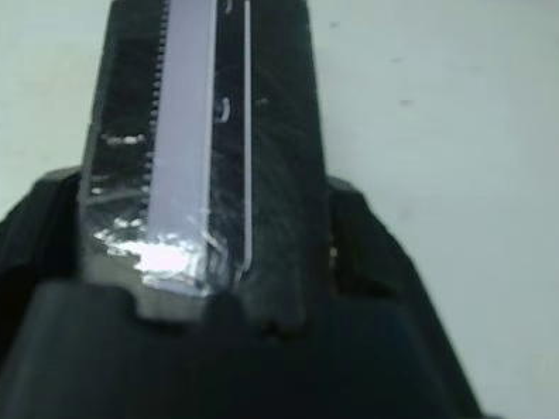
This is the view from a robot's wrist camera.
Q1. Which is more close to camera, the point at (397, 167) or the point at (16, 136)?
A1. the point at (16, 136)

Q2. Which is more close to camera, the point at (544, 131) or the point at (555, 418)?
A2. the point at (555, 418)

Q3. Which is more close to camera, the point at (511, 160) or the point at (146, 292)?
A3. the point at (146, 292)

